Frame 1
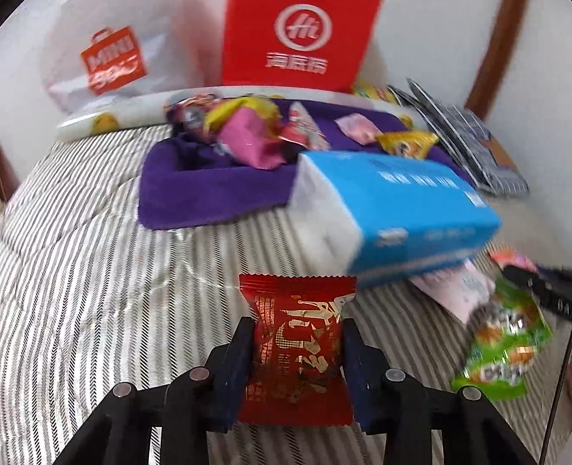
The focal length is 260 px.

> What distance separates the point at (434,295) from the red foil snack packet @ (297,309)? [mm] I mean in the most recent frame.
114
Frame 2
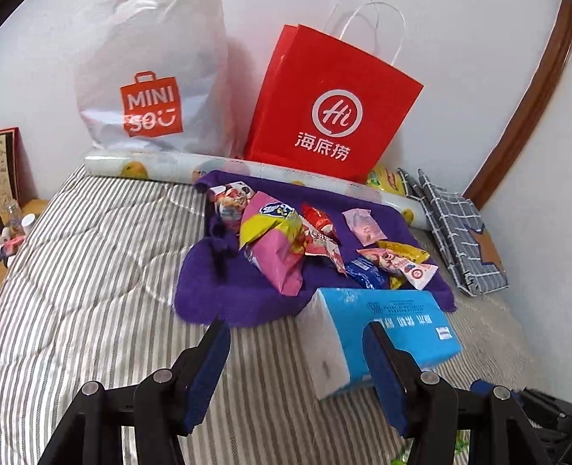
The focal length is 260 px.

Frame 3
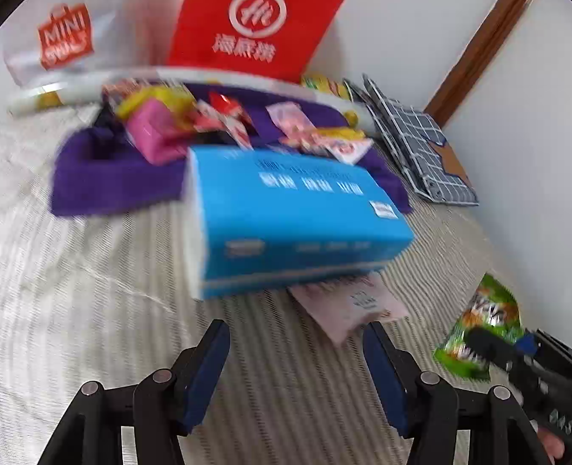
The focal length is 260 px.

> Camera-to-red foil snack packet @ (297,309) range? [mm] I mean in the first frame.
103
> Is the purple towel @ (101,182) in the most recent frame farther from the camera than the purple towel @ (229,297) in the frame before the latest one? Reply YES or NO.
NO
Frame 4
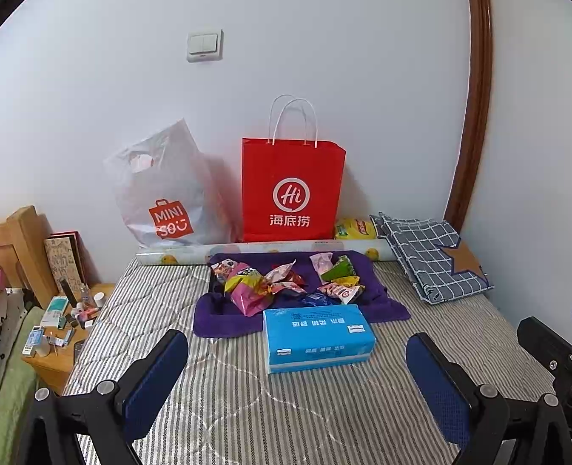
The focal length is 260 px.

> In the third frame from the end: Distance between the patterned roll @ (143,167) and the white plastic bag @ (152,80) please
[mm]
124
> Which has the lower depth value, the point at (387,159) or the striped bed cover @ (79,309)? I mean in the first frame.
striped bed cover @ (79,309)
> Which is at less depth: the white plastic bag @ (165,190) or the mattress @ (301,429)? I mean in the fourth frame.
mattress
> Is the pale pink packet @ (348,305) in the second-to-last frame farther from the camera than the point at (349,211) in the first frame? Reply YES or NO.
YES
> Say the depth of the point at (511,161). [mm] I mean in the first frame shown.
439
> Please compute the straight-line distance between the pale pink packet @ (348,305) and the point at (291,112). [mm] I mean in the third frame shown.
282
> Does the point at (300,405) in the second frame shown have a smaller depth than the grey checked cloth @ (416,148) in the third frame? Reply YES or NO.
YES
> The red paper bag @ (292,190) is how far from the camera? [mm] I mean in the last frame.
604
